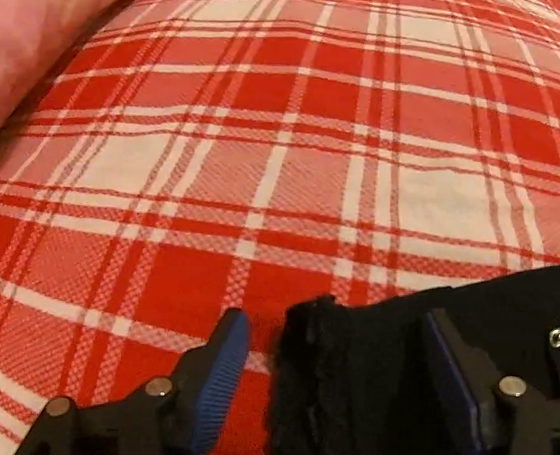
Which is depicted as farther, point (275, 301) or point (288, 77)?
point (288, 77)

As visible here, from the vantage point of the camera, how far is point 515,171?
0.505ft

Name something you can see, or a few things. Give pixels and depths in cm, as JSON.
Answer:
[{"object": "red plaid bedspread", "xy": [342, 88], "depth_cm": 19.2}]

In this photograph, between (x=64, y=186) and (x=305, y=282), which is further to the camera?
(x=64, y=186)

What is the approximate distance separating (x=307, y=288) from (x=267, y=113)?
0.10 metres

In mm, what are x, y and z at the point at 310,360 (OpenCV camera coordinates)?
(9, 41, 107)

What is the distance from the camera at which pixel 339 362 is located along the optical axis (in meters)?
0.11

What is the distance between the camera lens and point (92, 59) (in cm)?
23.7

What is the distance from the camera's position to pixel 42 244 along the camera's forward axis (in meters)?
0.15

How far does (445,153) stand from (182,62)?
0.17m

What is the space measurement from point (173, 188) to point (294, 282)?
7.1cm

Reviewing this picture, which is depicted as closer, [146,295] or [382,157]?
[146,295]

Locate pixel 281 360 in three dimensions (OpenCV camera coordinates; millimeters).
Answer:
(0, 43, 112)

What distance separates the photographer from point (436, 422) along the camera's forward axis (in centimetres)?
9.3

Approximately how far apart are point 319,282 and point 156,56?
0.656 feet

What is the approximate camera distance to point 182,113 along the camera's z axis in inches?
7.43

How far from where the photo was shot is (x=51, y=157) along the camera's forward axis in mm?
181

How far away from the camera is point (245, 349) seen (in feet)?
0.36
